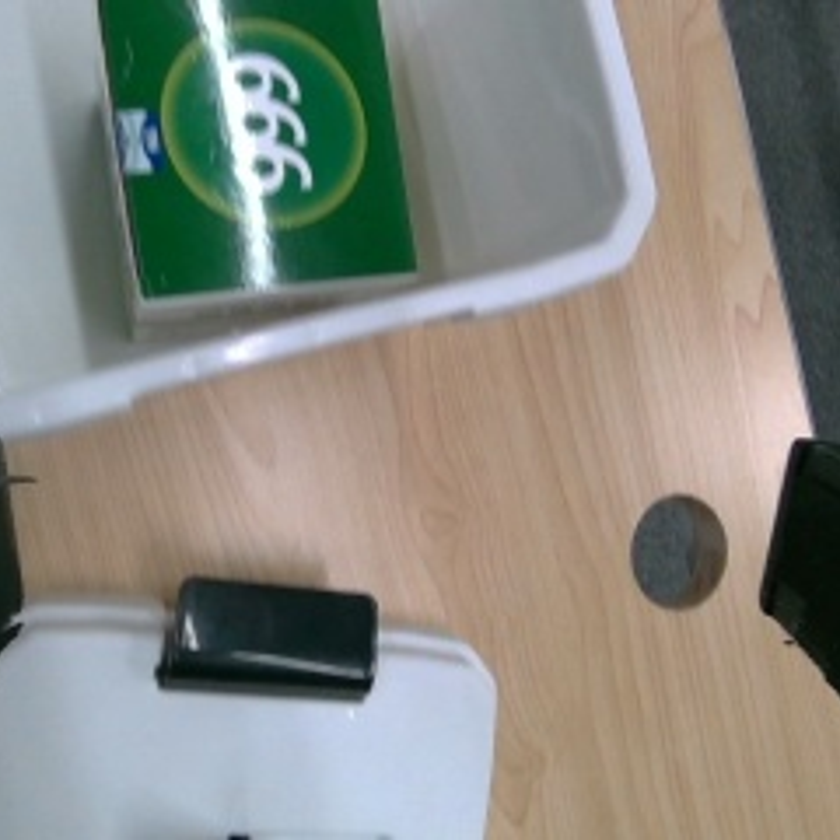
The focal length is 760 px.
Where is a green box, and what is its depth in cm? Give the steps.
Pixel: (250, 78)
Opposite edges: (122, 162), (393, 127)
Size in the image = √((393 − 122)² + (162 − 127)²) = 273 px
Actual size ≈ 7.2 cm
Distance from the camera = focal length × actual size / size in the image = 760 × 7.2 / 273 = 20.0 cm
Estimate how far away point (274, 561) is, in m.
0.274
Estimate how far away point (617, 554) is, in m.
0.313
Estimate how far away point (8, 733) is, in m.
0.222
